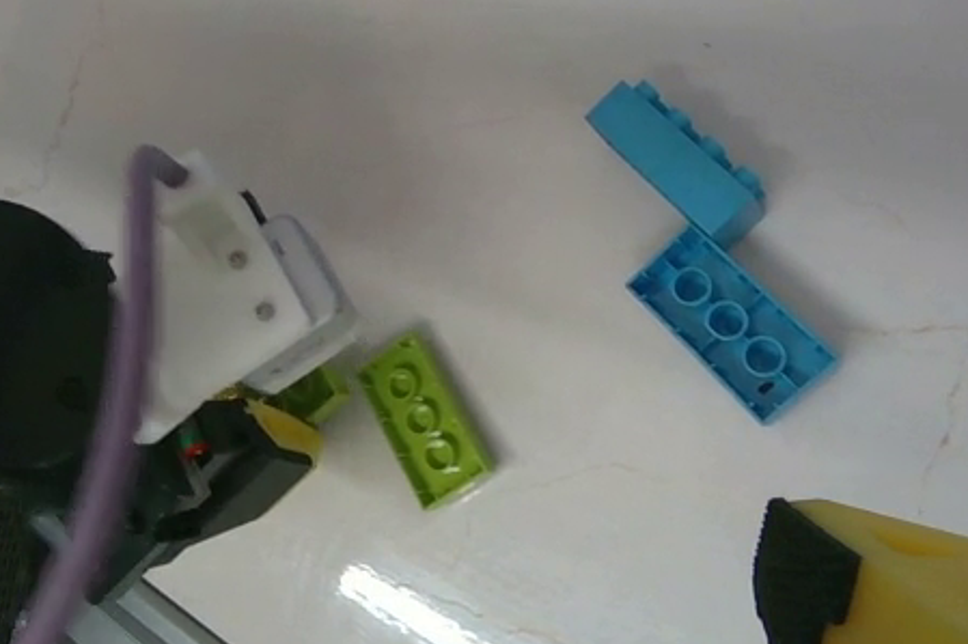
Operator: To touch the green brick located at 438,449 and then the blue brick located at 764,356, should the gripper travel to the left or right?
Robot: Right.
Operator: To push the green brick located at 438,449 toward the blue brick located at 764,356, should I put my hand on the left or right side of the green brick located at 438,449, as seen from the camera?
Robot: Left.
